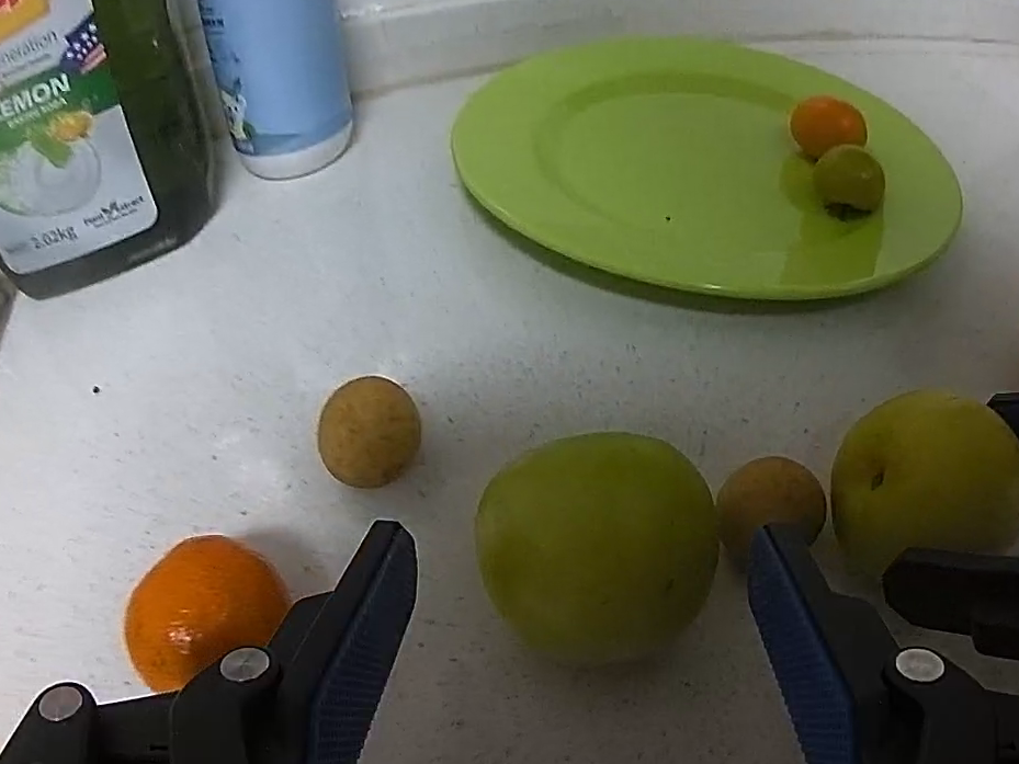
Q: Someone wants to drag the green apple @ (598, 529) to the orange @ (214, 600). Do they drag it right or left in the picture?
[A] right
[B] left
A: B
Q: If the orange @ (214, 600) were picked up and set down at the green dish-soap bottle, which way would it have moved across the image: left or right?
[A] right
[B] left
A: B
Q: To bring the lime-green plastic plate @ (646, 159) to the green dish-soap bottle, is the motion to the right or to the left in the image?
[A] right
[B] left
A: B
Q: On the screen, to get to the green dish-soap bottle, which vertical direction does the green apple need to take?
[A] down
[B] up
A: B
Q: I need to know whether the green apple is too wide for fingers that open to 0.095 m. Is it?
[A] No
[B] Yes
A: A
